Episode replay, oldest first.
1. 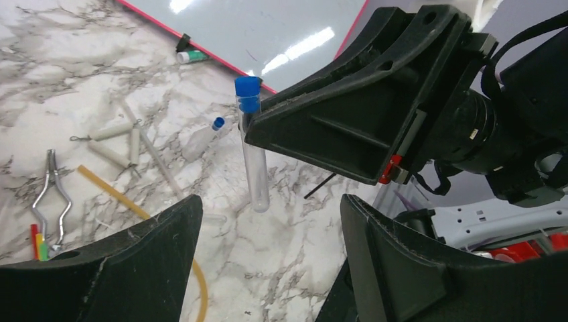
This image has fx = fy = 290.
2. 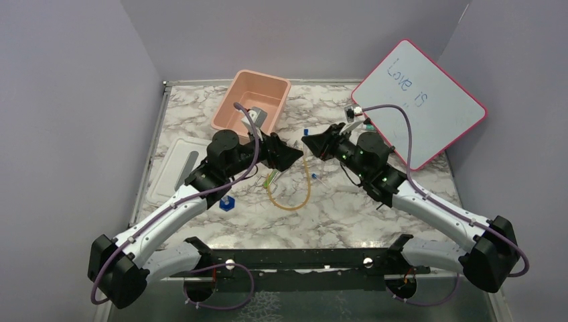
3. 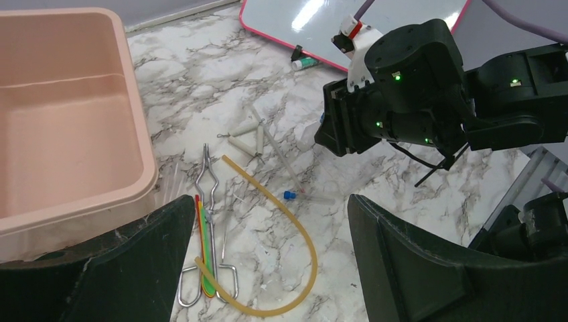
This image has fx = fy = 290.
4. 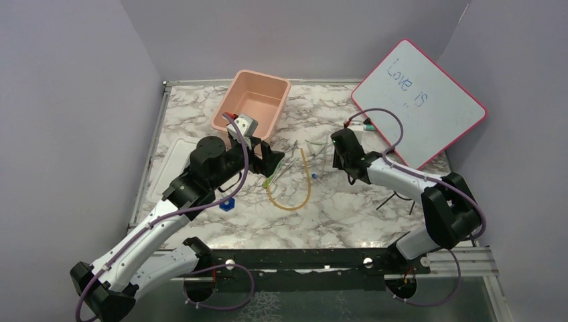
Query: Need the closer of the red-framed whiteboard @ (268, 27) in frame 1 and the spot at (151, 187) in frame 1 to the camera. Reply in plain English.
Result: Between the red-framed whiteboard @ (268, 27) in frame 1 and the spot at (151, 187) in frame 1, the lens is nearest to the spot at (151, 187) in frame 1.
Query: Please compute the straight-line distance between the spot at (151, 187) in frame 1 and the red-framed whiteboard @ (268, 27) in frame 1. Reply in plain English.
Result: The estimated distance from the red-framed whiteboard @ (268, 27) in frame 1 to the spot at (151, 187) in frame 1 is 0.369 m.
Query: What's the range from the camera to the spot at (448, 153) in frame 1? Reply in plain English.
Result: The z-distance from the camera to the spot at (448, 153) in frame 1 is 0.196 m.
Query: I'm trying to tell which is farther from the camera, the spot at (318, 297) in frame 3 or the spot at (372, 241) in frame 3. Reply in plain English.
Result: Of the spot at (318, 297) in frame 3 and the spot at (372, 241) in frame 3, the more distant from the viewpoint is the spot at (318, 297) in frame 3.
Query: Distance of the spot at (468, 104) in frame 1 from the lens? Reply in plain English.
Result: The spot at (468, 104) in frame 1 has a depth from the camera of 0.180 m.
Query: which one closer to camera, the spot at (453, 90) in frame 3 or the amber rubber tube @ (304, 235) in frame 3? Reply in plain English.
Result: Between the spot at (453, 90) in frame 3 and the amber rubber tube @ (304, 235) in frame 3, the one more in the foreground is the spot at (453, 90) in frame 3.
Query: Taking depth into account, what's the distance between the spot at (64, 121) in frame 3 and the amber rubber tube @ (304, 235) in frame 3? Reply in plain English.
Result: The distance of the spot at (64, 121) in frame 3 from the amber rubber tube @ (304, 235) in frame 3 is about 0.414 m.
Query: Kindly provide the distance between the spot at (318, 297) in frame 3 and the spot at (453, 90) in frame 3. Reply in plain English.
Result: From the spot at (318, 297) in frame 3 to the spot at (453, 90) in frame 3 it is 0.310 m.
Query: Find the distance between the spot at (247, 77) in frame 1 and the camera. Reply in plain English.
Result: The depth at the spot at (247, 77) in frame 1 is 0.148 m.
